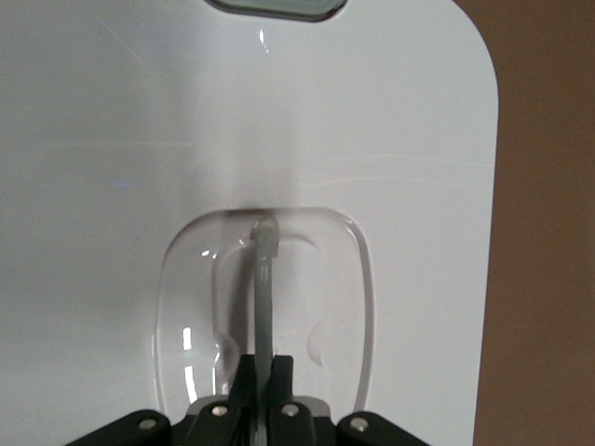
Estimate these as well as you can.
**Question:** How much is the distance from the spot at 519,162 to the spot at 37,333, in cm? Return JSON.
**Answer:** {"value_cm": 40.7}

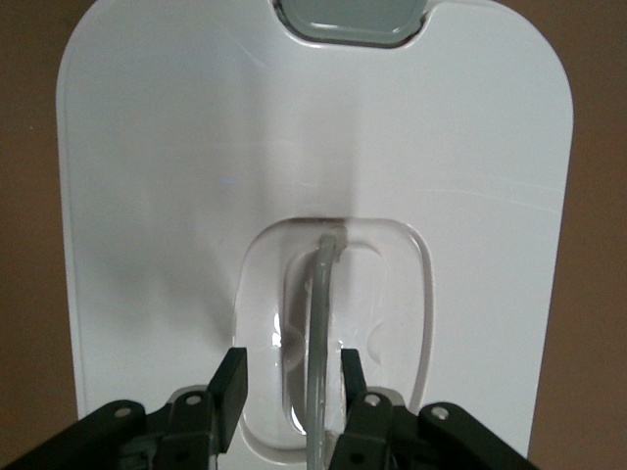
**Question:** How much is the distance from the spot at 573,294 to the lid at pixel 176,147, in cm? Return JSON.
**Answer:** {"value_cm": 39.9}

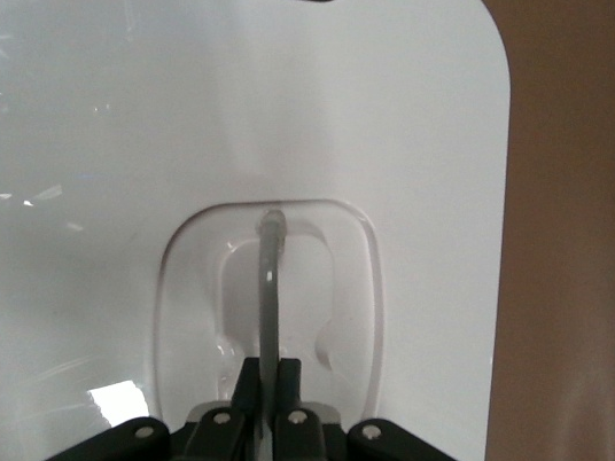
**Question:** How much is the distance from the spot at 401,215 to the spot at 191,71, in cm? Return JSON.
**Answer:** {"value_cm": 10.6}

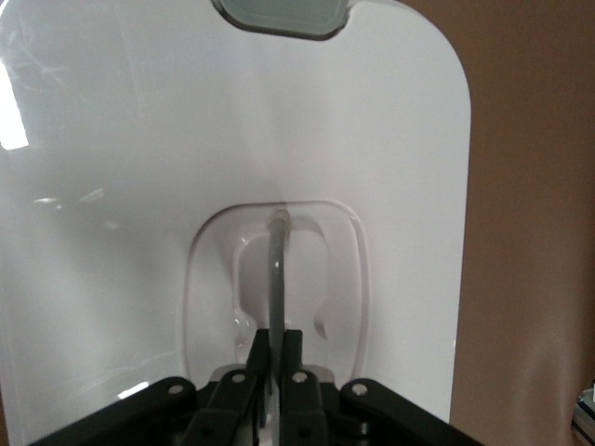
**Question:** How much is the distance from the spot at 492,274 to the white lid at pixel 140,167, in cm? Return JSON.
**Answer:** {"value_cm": 43.1}

